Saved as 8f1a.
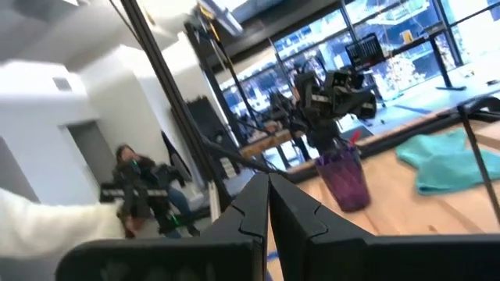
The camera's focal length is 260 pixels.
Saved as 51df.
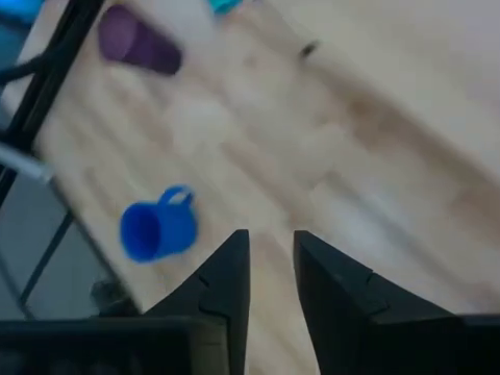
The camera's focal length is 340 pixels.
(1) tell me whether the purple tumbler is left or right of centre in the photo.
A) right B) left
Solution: B) left
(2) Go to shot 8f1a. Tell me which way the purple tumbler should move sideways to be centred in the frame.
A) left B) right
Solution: A) left
